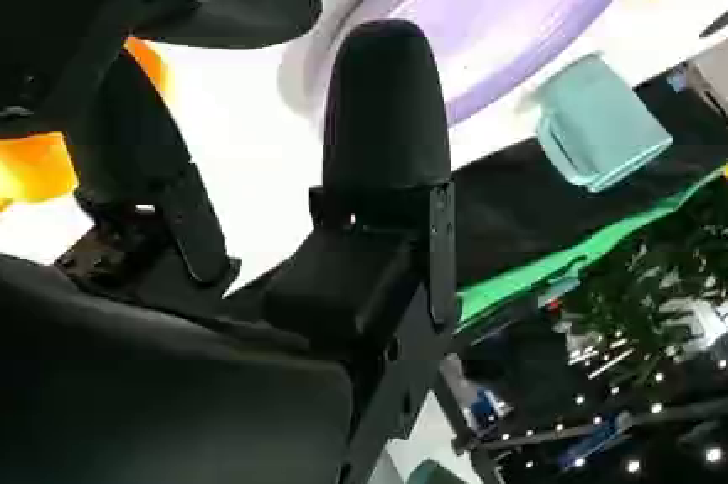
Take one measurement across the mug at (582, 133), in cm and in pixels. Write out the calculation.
Real span ≈ 8.8 cm
Edge pixels: (549, 161), (634, 92)
Span in the image = √((634 − 549)² + (161 − 92)²) = 109 px
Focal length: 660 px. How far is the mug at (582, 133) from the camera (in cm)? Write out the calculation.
Depth = focal length × real span / span in the image = 660 × 8.8 / 109 = 53.3 cm
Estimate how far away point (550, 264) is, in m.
1.057
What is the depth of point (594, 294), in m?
4.125
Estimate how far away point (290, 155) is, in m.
0.403
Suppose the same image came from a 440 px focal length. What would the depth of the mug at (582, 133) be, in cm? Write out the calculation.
Depth = focal length × real span / span in the image = 440 × 8.8 / 109 = 35.5 cm
